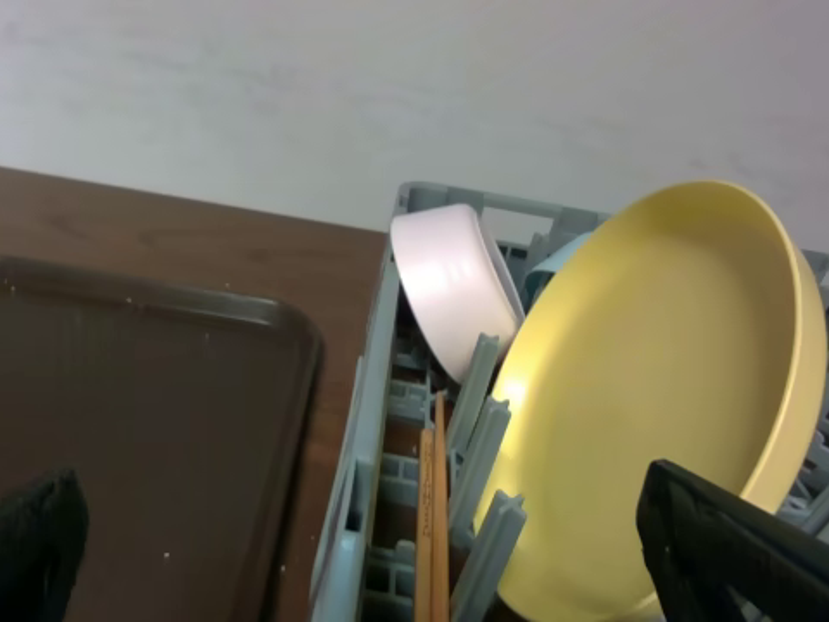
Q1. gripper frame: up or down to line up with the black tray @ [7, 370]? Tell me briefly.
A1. The gripper should go down.

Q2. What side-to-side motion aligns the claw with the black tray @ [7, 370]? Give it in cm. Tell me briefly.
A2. About 21.5 centimeters to the left, I think.

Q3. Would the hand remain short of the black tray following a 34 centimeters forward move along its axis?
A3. nope

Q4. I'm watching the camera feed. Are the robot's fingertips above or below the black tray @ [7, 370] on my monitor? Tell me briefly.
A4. In the image, the robot's fingertips are below the black tray @ [7, 370].

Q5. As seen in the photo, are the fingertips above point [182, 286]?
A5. Nope.

